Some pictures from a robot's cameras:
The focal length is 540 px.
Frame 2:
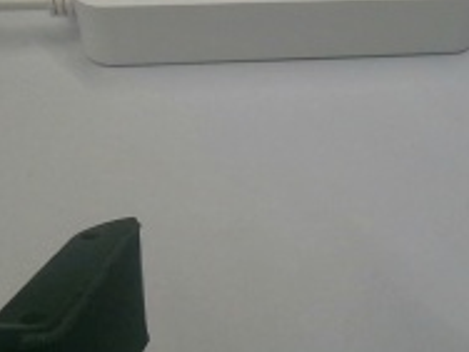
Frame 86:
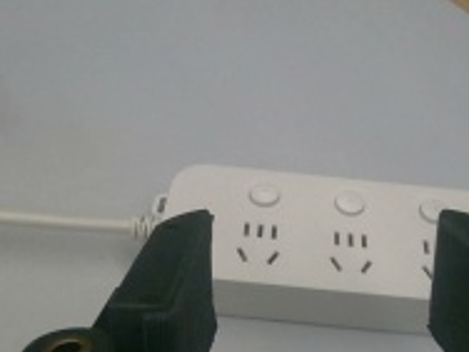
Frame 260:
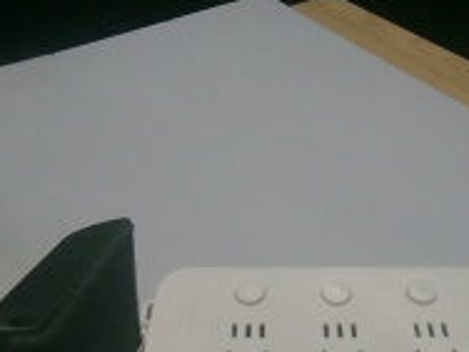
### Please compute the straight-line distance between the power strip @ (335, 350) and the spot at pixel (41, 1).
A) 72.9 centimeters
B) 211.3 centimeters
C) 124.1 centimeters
A)

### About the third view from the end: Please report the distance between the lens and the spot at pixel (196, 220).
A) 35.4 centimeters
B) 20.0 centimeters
B)

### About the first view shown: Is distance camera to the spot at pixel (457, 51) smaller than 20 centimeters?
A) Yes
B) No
B)

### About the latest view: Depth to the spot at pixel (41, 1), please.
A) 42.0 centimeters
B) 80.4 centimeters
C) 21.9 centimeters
B)

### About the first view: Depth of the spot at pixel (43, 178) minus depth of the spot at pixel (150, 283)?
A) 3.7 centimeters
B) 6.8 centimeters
A)

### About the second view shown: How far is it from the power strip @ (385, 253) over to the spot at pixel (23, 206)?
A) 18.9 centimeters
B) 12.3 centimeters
A)

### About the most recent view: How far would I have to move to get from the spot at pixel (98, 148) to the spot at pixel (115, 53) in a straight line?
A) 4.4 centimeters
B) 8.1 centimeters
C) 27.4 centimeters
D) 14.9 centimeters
D)

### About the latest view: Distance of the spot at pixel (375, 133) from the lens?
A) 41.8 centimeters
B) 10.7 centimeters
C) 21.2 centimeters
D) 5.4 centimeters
A)

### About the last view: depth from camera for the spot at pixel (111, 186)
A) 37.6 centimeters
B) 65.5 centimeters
A)

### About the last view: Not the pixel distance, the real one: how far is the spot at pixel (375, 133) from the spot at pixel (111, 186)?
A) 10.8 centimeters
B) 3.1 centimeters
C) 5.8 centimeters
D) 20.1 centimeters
D)

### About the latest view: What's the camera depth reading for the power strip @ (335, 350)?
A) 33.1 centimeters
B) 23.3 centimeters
B)

